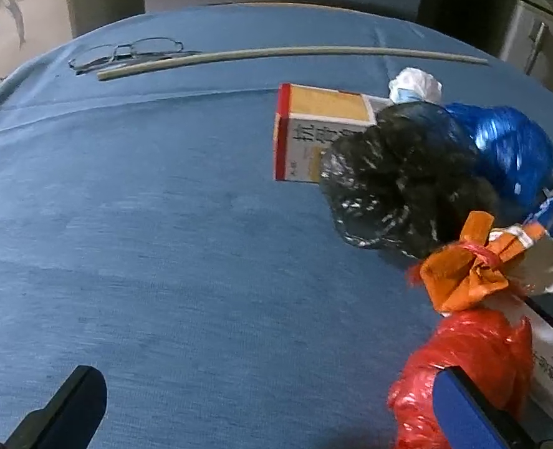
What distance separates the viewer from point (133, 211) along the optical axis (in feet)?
0.768

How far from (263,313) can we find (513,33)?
2.924 feet

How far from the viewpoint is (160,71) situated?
1.254ft

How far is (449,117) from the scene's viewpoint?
0.222 m

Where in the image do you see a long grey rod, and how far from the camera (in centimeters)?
[293,50], 42.9 centimeters

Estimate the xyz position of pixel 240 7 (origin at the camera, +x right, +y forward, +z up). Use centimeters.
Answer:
(-5.9, 58.4, 37.5)

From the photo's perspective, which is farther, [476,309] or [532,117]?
[532,117]

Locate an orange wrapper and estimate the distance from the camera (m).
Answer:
(462, 268), 0.170 m

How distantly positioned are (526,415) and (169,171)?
27.2 centimetres

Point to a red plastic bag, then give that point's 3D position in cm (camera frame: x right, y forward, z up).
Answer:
(471, 348), at (7.7, 13.1, -4.7)

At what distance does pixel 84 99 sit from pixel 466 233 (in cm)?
35.7

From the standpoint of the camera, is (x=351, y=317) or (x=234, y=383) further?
(x=351, y=317)

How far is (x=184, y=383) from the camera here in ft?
0.525

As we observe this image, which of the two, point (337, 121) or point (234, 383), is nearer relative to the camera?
point (234, 383)

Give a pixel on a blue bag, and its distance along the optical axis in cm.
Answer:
(505,143), 24.4 cm

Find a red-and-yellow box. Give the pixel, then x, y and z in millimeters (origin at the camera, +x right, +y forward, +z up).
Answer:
(318, 125), at (27, 236, 63)

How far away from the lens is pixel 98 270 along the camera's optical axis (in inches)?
7.88

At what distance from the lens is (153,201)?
0.789ft

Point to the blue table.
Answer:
[144,237]

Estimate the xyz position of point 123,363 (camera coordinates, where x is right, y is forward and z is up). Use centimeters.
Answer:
(-7.3, 16.4, -6.6)

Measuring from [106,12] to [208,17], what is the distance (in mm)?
596

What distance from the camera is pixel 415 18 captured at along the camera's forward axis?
0.692 metres

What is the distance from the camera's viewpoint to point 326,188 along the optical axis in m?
0.216
